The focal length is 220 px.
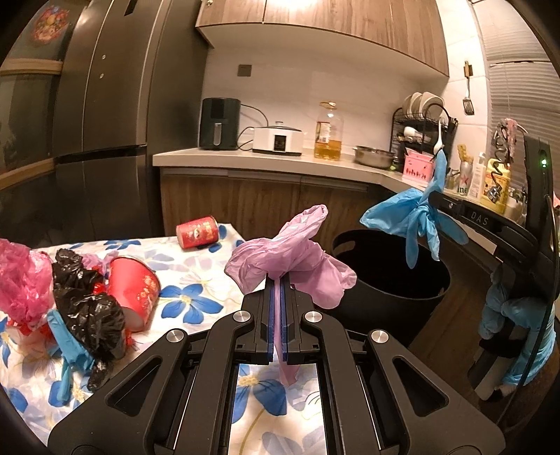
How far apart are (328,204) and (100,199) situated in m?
1.036

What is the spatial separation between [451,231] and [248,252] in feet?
0.706

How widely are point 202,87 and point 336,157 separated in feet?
3.235

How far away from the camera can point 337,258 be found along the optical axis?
40.5 centimetres

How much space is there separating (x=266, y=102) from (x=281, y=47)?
0.419 meters

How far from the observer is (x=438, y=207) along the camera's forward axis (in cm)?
18.4

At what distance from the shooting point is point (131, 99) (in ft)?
1.885

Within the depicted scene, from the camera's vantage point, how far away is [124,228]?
777 millimetres

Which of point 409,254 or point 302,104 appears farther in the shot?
point 302,104

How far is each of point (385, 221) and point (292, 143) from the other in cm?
87.4

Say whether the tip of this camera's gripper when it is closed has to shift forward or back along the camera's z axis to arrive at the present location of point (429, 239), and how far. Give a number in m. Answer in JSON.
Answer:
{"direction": "forward", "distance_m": 0.052}

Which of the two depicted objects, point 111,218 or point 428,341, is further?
point 111,218

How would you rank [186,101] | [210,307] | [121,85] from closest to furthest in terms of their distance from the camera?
[210,307], [121,85], [186,101]

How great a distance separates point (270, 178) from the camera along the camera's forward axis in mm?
844

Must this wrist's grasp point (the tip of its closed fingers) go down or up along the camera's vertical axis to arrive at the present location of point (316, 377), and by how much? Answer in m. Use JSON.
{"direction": "down", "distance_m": 0.137}

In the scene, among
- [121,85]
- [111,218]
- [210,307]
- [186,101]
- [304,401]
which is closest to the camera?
[304,401]

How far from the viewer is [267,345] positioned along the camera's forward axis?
0.228 feet

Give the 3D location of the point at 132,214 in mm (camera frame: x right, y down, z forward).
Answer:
(-617, -36, 753)

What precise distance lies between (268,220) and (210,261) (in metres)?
0.516

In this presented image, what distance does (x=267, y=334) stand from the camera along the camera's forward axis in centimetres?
7.5

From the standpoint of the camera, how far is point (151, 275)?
251 millimetres

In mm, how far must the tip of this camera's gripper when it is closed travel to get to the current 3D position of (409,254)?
183

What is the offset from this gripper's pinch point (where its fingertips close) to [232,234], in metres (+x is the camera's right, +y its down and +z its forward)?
(-0.105, -0.008, 0.362)

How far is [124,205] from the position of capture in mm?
736

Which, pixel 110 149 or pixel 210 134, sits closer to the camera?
pixel 110 149

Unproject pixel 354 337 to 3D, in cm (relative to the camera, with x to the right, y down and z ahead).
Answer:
(3.1, 4.6, 7.3)

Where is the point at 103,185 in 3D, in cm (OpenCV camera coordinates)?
(-76.5, -16.5, 69.6)
